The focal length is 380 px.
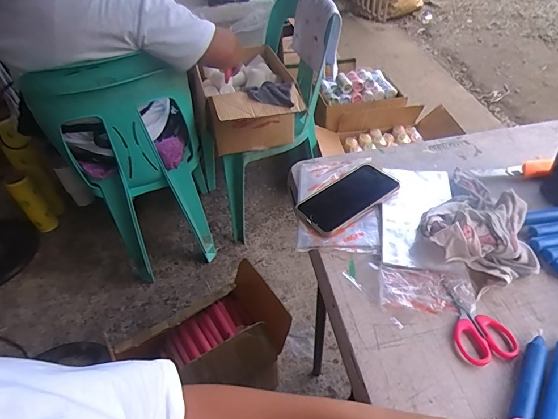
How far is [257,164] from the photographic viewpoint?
172.1 centimetres

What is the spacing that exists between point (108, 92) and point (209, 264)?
750 millimetres

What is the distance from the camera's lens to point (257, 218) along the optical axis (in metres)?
1.564

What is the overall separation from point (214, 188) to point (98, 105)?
810 mm

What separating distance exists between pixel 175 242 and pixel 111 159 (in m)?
0.535

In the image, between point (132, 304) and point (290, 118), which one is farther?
point (132, 304)

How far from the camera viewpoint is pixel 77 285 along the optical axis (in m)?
1.387

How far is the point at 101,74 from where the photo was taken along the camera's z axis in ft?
2.657

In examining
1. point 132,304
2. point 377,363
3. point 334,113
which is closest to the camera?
point 377,363

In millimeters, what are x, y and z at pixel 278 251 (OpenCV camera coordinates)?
(-1, 159, 1439)

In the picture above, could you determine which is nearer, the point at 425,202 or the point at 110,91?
the point at 425,202

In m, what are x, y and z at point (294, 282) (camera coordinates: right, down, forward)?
(0.056, 0.260, 1.344)

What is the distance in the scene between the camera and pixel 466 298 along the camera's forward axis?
444 millimetres

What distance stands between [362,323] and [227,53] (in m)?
0.717

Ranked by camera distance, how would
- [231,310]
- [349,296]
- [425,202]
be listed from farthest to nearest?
[231,310] → [425,202] → [349,296]

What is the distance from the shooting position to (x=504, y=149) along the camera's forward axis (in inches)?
26.29

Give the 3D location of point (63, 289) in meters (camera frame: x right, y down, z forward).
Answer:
(-0.794, 0.293, 1.387)

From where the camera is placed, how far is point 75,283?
1398mm

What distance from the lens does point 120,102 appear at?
34.48 inches

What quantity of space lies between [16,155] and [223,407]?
1.466m

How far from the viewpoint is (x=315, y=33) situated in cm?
121.6

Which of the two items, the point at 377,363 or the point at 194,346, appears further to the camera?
the point at 194,346

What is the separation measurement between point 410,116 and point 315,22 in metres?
0.619
